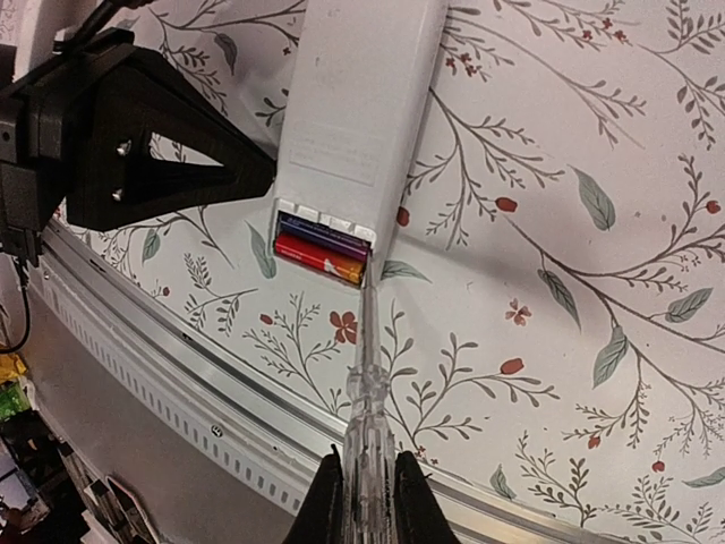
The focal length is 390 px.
Q: What distance separates the batteries at (321,252) from the spot at pixel (403,229)?
A: 0.036 meters
Q: Where along the depth axis is the spot at pixel (580,48), counting from the camera?
A: 0.110 meters
Q: depth of the spot at pixel (551,483)
A: 0.166 meters
Q: Estimate the camera's range to the spot at pixel (85,146).
A: 0.109 meters
Q: How much distance separates the camera from the batteries at (321,252)?
A: 0.161 meters
Q: depth from camera for the spot at pixel (394,223)
A: 0.155 meters
